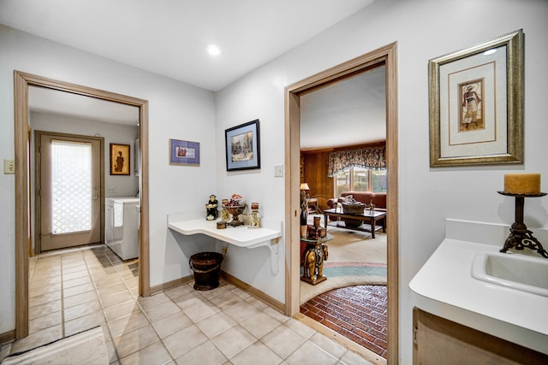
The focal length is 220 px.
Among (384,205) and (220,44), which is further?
(384,205)

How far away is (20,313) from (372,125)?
5.47 metres

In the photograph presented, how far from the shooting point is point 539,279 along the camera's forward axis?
850 mm

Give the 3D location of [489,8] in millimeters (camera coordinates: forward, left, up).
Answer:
(1078, -1035, 835)

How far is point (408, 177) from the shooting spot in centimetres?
134

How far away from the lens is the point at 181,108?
2.62m

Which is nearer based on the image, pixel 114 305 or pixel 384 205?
pixel 114 305

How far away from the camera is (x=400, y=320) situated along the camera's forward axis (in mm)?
1365

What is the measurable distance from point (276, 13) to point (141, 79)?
160 centimetres

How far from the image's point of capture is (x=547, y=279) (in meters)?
0.83

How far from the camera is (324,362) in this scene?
1481 mm

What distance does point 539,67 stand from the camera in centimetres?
97

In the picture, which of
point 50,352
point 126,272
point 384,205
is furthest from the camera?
point 384,205

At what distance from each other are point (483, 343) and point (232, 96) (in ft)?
8.91

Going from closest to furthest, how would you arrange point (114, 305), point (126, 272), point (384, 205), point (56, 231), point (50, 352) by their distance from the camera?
1. point (50, 352)
2. point (114, 305)
3. point (126, 272)
4. point (56, 231)
5. point (384, 205)

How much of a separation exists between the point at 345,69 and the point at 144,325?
258cm

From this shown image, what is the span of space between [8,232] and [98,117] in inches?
116

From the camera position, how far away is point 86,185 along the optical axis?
4039mm

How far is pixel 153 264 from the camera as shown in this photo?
241cm

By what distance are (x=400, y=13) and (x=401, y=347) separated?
2035 millimetres

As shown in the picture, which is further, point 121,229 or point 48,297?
point 121,229

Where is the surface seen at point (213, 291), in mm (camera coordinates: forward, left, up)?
(2432, 654, -1188)

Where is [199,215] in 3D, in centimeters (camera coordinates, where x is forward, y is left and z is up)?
(276, 92, -41)
